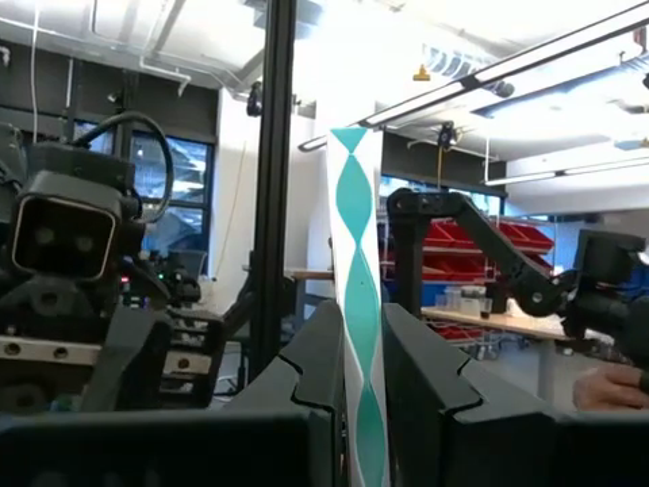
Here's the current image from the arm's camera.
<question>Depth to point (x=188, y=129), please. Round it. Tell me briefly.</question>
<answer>4.5 meters, roughly.</answer>
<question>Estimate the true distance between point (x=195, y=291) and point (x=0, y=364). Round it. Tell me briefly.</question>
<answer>Just about 1.6 meters.</answer>
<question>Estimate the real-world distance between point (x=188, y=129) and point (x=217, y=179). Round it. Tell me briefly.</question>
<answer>Around 0.6 meters, point to point.</answer>
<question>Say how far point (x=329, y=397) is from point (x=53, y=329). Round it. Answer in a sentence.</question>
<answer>The distance is about 0.2 meters.</answer>
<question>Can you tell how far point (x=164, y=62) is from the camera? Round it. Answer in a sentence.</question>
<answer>The camera is 4.1 meters from point (x=164, y=62).</answer>
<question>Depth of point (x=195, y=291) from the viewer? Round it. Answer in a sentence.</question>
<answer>I'd say 1.8 meters.</answer>
